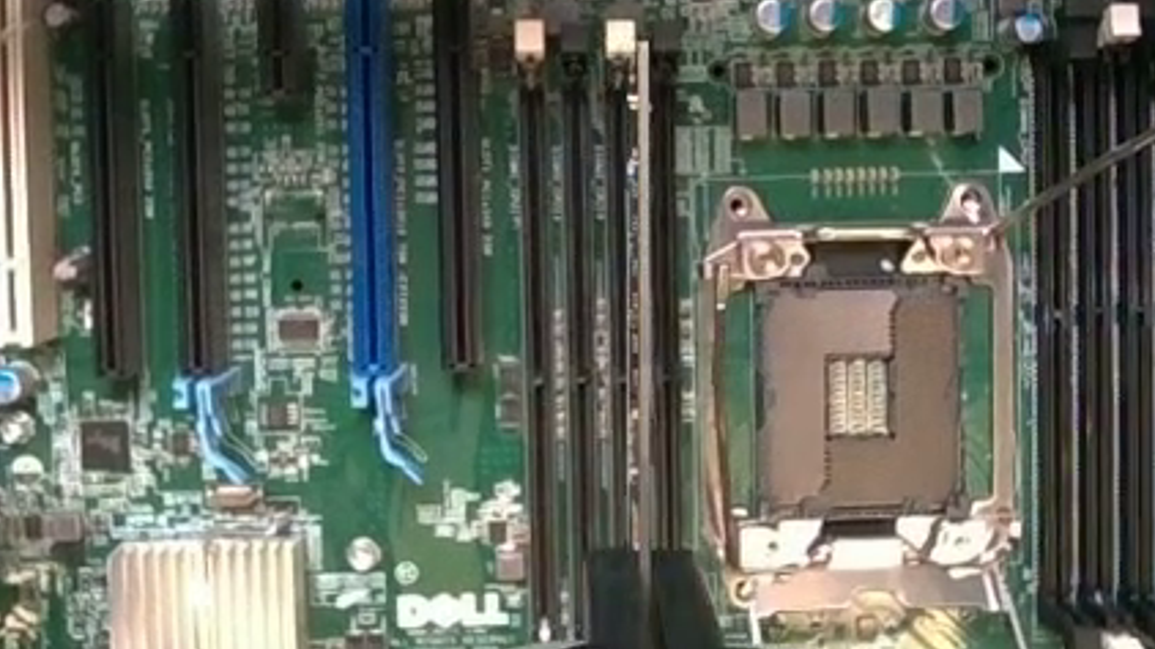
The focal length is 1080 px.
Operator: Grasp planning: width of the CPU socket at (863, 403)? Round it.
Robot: About 8 centimetres.
